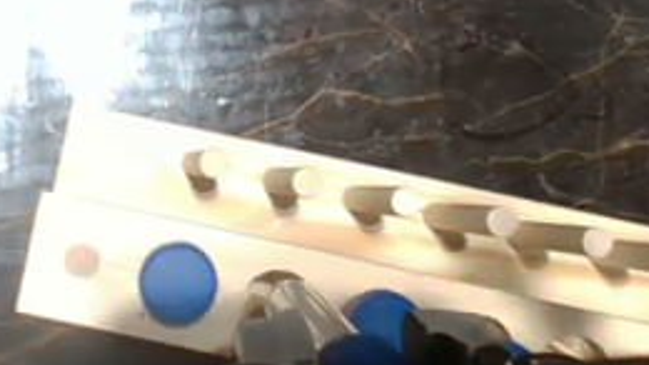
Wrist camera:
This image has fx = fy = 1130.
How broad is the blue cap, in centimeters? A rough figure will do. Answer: Approximately 2 cm.
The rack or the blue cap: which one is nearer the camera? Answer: The blue cap.
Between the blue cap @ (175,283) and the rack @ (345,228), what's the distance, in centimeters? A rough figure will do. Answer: Approximately 12 cm.
